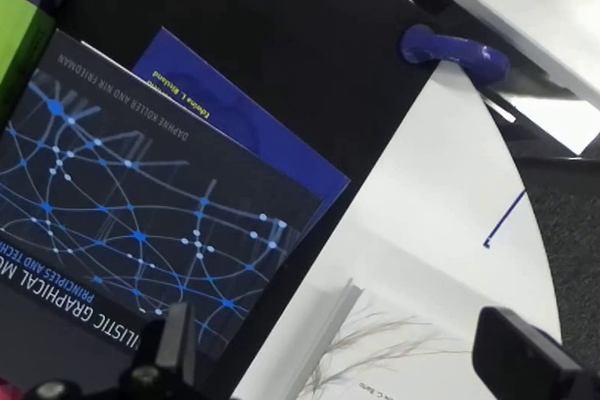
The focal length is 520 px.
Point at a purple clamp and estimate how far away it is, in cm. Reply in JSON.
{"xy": [453, 51], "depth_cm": 39.9}
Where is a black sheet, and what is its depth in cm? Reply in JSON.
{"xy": [343, 56], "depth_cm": 42.1}
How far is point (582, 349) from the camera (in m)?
1.301
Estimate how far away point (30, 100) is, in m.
0.346
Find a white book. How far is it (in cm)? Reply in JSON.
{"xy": [396, 386], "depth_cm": 44.3}
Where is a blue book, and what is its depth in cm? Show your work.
Location: (253, 130)
Edges: (144, 51), (329, 206)
Size in pixels = √((329 - 144)² + (206 - 51)²) = 241 px
Physical size ≈ 18.4 cm
Depth = focal length × physical size / size in pixels = 520 × 18.4 / 241 = 39.7 cm
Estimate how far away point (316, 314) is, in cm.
46.8
